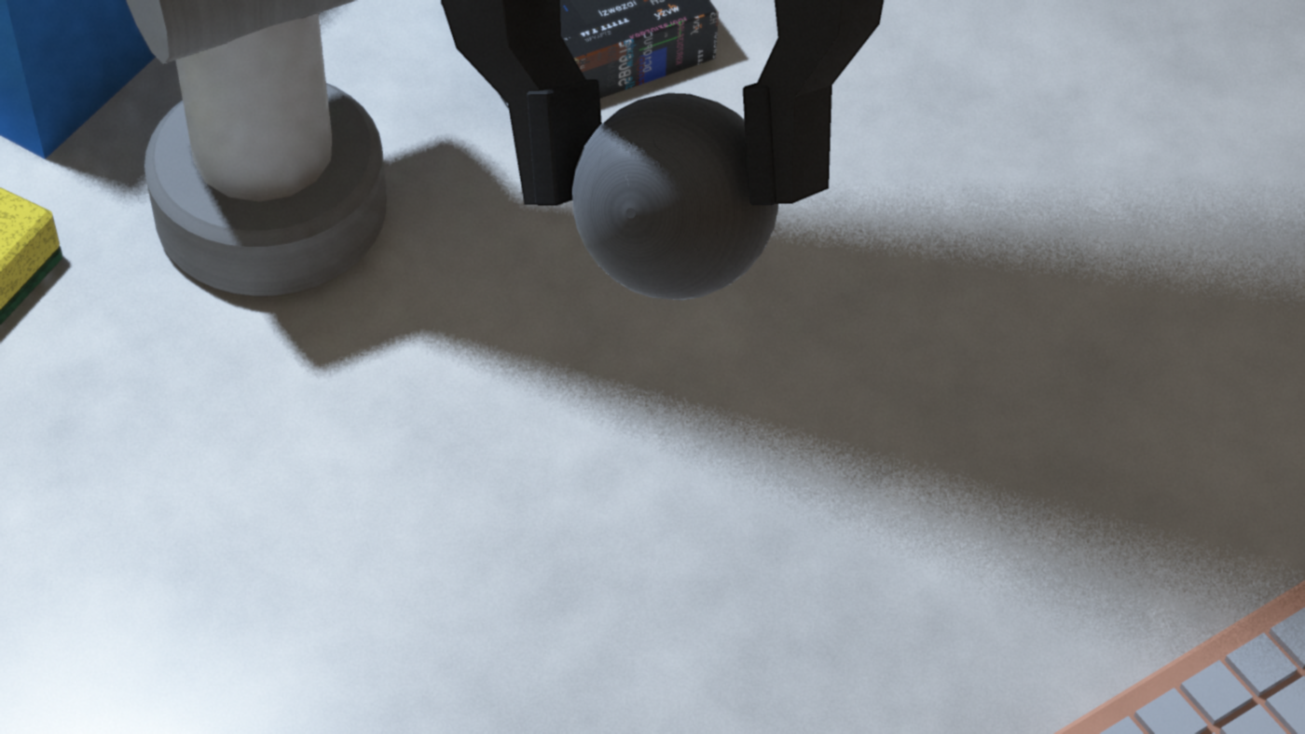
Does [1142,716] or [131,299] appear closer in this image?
[1142,716]

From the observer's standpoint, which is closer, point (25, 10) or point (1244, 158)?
point (25, 10)

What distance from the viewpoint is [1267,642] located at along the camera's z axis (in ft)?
2.588

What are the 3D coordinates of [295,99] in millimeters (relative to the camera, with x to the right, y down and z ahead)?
(-122, -91, 836)

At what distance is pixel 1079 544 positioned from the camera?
2.724ft

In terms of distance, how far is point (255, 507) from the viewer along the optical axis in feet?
2.721

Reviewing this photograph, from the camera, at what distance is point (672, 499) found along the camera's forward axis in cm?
83.6

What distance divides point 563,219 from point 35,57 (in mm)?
200

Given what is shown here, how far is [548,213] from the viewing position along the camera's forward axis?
0.913m

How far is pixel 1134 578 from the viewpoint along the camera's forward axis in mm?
822

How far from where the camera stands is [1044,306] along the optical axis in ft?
2.931

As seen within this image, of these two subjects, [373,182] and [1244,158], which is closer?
[373,182]

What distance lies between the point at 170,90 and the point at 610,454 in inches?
9.45

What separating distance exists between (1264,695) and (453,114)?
1.229 feet

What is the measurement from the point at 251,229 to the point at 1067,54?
13.15 inches

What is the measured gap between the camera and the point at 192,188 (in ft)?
2.852

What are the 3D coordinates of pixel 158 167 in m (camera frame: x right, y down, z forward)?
(-0.176, -0.071, 0.875)
